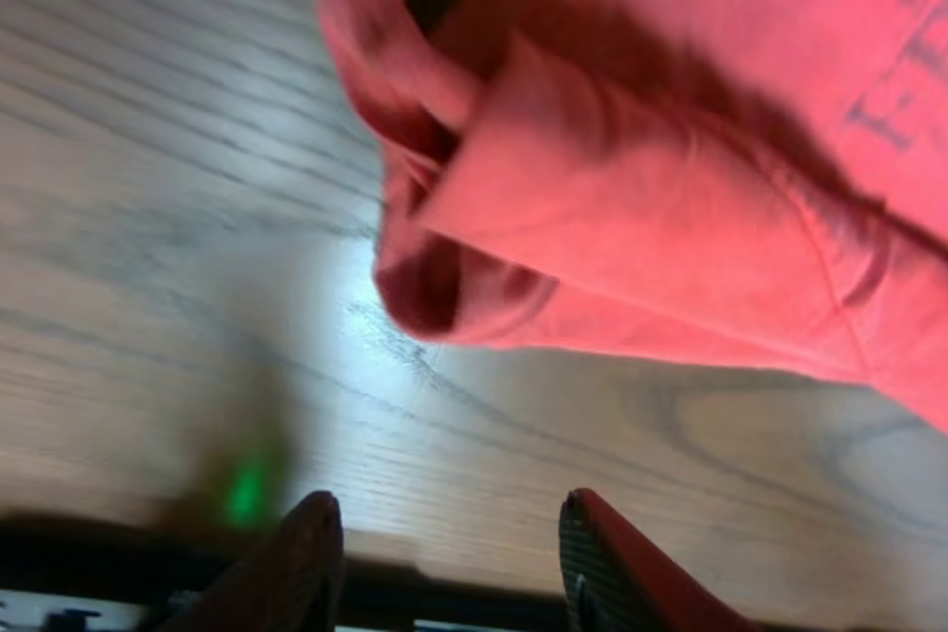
the red cloth at (699, 174) relative to gripper: right: 6.3 centimetres / up: 4.1 centimetres / forward: 7.3 centimetres
